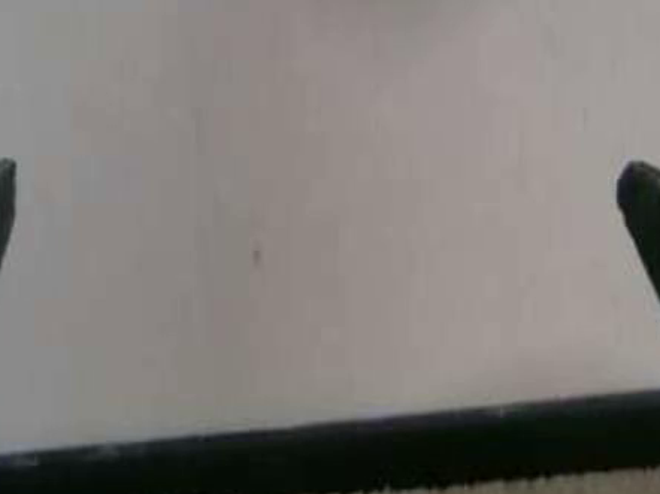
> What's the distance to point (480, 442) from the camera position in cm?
Its depth is about 59.8 cm.
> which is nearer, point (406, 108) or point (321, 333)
The nearer one is point (406, 108).
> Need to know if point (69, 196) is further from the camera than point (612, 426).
no
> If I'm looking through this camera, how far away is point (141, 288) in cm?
Point (141, 288) sits about 51.4 cm away.
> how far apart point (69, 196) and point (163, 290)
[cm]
8.4 cm
